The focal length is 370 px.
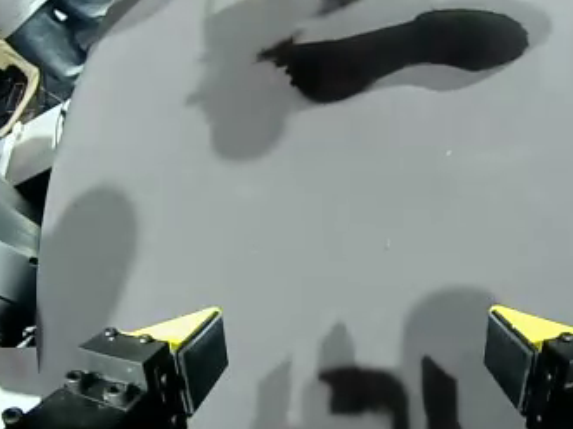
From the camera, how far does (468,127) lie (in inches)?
10.48

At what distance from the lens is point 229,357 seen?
24.6cm

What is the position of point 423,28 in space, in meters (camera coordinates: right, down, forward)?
(0.135, -0.192, 0.324)

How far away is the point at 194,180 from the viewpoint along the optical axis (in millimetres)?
315

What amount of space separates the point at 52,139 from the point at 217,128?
687 mm

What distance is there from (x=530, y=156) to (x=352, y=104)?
0.519 feet

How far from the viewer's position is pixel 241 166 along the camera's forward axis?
1.010 ft

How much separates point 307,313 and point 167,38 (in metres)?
0.385

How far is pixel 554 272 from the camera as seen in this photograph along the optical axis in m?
0.203

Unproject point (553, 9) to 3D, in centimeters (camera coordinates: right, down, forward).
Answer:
(30.2, -24.0, 29.4)

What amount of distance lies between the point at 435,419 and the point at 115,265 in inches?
10.98

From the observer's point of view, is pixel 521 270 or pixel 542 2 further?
pixel 542 2

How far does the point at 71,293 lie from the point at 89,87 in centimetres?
28.1

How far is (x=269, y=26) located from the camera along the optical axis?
0.380 metres

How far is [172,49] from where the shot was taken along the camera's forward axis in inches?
16.17

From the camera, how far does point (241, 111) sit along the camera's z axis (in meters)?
0.334

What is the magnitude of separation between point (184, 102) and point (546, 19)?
0.411 meters

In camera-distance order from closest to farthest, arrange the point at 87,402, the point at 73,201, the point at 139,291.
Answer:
the point at 87,402 → the point at 139,291 → the point at 73,201

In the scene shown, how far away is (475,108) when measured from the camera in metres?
0.271

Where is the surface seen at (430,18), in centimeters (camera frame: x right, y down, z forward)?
(14.6, -20.9, 32.8)

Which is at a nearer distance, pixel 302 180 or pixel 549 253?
pixel 549 253

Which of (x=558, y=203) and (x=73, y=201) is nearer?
(x=558, y=203)

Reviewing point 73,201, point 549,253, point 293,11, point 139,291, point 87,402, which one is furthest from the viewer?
point 293,11
